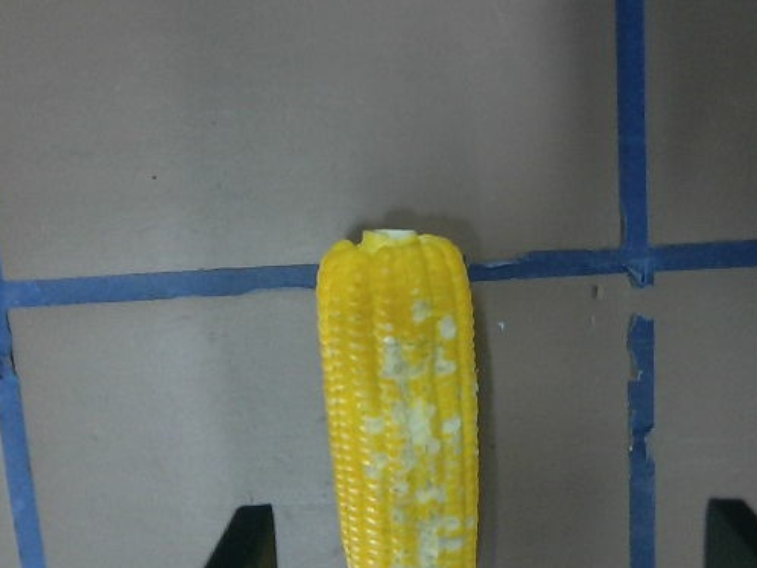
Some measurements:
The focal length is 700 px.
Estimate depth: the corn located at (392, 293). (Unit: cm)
21.6 cm

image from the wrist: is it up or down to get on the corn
up

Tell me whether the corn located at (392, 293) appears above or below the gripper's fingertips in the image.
above

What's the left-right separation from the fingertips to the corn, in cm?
left by 2.4 cm

